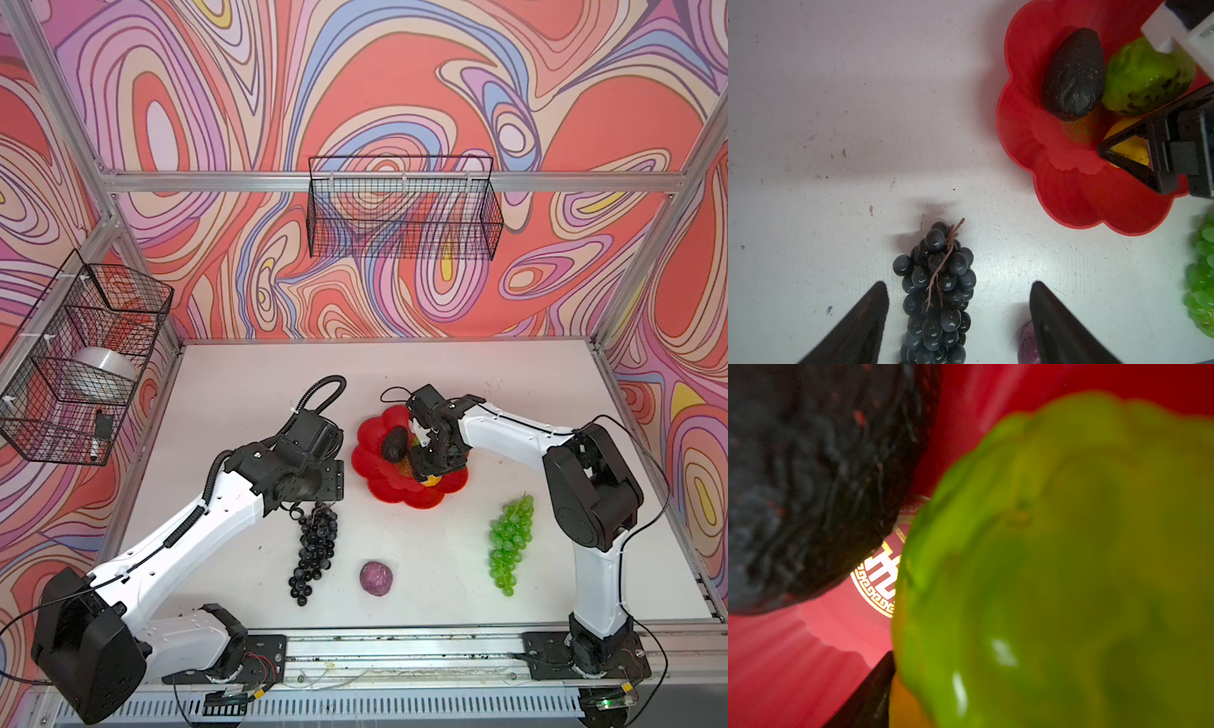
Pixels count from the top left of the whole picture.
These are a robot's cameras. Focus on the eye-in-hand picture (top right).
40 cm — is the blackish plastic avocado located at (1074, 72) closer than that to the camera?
yes
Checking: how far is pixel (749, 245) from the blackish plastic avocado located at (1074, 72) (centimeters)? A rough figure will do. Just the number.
36
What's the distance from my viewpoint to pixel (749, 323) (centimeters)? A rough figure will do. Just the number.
19
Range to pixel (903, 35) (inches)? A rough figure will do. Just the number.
9
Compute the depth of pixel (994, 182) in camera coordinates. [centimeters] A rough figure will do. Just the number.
24
